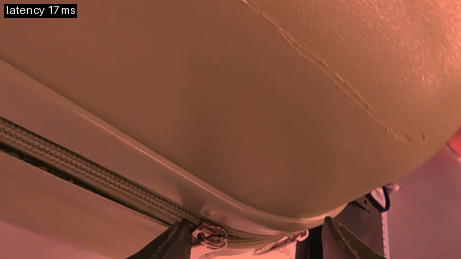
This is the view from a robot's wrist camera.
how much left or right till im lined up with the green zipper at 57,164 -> left by 7 cm
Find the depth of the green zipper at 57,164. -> 13 cm
